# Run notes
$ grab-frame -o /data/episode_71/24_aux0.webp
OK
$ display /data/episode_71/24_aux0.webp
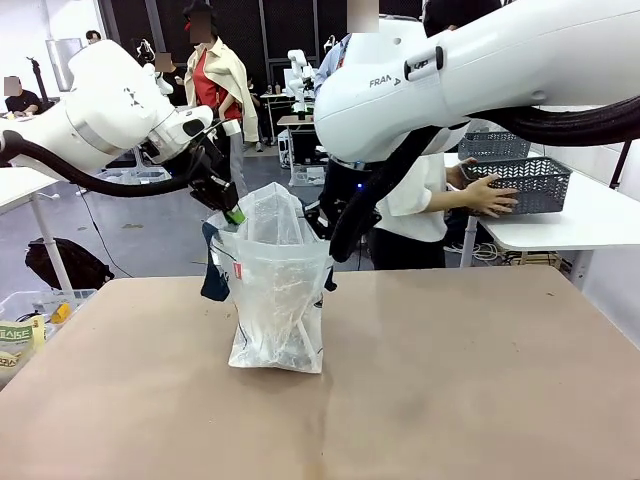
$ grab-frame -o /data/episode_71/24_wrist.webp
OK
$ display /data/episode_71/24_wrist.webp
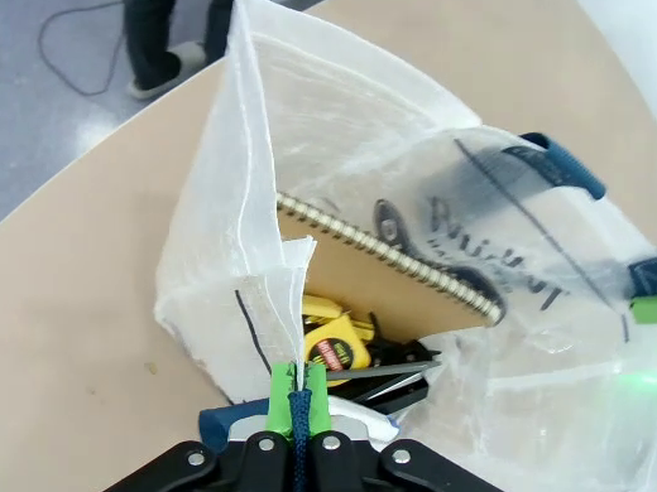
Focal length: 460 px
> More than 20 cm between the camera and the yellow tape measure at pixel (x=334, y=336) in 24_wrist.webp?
Yep
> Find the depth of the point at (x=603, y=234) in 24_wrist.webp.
21.1 cm
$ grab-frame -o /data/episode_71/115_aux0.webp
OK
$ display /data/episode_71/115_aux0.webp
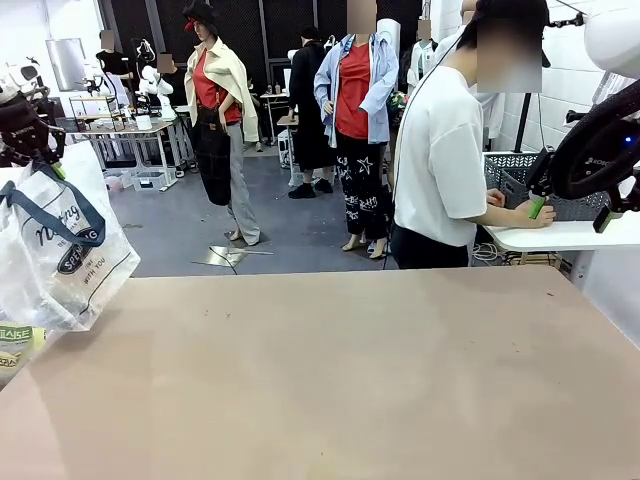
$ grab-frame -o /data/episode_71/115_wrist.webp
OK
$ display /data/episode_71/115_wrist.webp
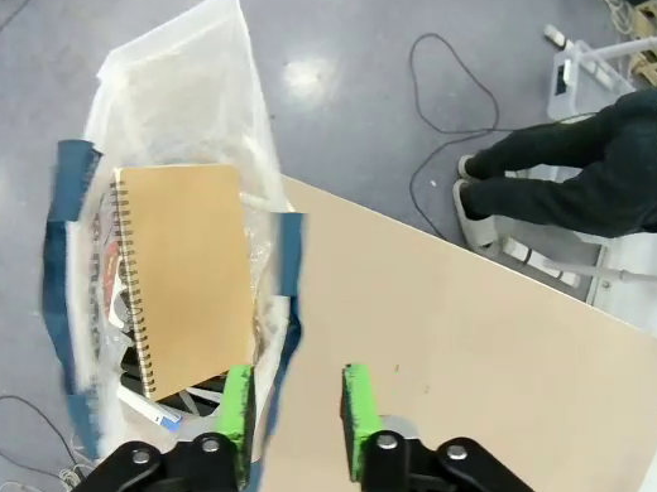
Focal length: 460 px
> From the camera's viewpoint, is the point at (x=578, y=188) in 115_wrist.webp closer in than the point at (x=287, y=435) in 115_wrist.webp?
Nope
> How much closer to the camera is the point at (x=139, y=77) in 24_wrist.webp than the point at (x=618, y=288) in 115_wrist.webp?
70.2 cm
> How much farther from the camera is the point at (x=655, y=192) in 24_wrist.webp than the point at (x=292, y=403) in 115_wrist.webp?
9.2 cm
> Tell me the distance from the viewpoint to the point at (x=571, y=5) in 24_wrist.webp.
61.7 cm
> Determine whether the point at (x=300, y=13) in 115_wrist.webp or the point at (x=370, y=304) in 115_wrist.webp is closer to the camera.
The point at (x=370, y=304) in 115_wrist.webp
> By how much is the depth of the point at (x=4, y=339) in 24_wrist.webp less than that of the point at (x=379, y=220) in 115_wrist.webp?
21.8 cm
